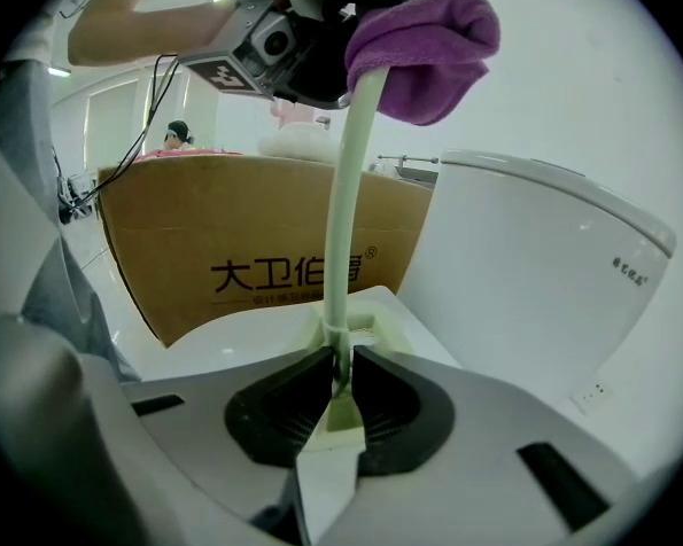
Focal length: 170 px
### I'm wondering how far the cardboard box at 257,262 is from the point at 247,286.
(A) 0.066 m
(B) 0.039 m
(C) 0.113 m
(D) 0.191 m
A

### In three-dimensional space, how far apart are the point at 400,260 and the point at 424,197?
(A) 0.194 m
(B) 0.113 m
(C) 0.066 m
A

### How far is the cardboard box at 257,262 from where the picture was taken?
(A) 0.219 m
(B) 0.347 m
B

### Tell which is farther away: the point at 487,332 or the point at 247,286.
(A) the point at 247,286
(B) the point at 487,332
A

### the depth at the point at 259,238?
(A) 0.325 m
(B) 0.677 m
A

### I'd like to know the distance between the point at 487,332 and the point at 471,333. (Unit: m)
0.028 m.

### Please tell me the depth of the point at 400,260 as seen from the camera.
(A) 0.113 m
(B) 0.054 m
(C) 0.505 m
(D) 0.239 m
C

